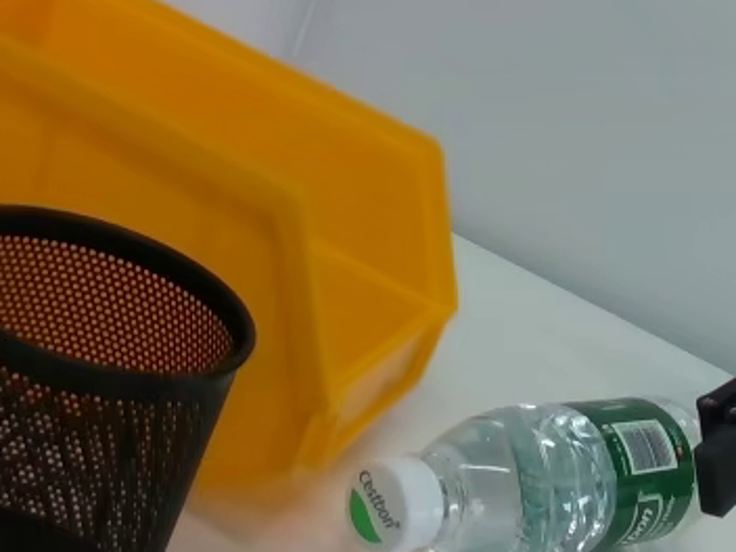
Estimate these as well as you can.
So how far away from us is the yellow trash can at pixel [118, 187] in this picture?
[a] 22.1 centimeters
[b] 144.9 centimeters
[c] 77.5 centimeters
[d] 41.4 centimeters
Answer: d
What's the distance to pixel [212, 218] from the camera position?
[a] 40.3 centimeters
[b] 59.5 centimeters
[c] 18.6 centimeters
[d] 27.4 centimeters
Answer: a
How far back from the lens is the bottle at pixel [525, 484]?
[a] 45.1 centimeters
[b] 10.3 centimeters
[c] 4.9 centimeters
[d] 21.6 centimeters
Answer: a
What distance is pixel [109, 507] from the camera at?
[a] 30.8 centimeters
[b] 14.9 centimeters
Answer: a
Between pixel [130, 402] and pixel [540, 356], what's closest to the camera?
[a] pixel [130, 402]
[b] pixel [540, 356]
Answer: a
